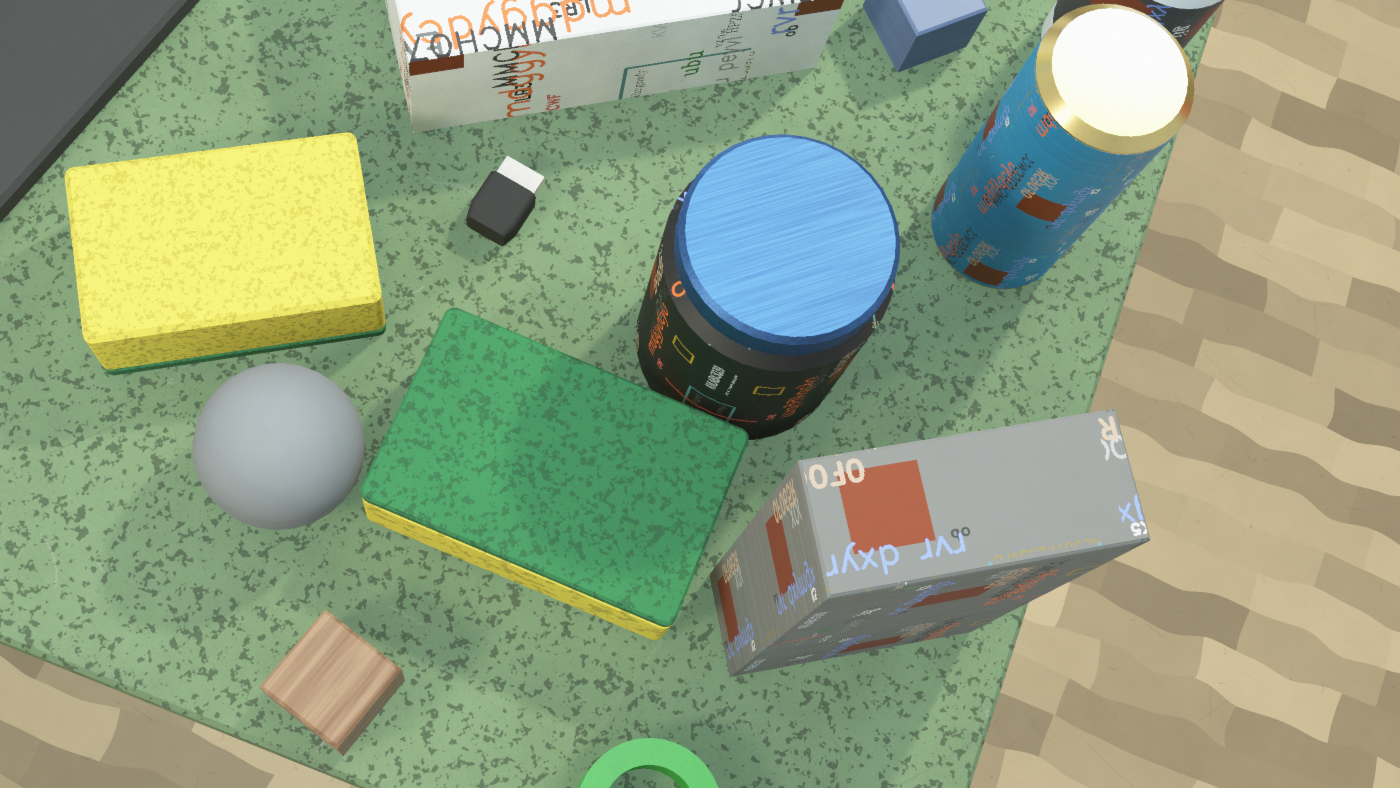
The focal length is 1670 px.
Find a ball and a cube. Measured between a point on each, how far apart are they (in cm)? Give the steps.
Ball: pixel (278, 446), depth ≈ 54.0 cm
Cube: pixel (333, 682), depth ≈ 54.4 cm
Difference across the image ≈ 7.9 cm
Depth difference = 54.4 - 54.0 = 0.4 cm
Total distance = √(difference across the image² + depth difference²) = √(7.9² + 0.4²) = 7.9 cm
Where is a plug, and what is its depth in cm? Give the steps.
Pixel: (504, 201)
Edges: (484, 236), (524, 166)
Apparent size = √((524 - 484)² + (236 - 166)²) = 81 px
Actual size ≈ 3.2 cm
Depth = focal length × actual size / apparent size = 1670 × 3.2 / 81 = 66.0 cm
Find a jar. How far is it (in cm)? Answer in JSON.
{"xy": [767, 282], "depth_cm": 51.9}
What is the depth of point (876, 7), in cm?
66.7
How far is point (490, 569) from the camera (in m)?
0.588
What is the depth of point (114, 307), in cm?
56.3
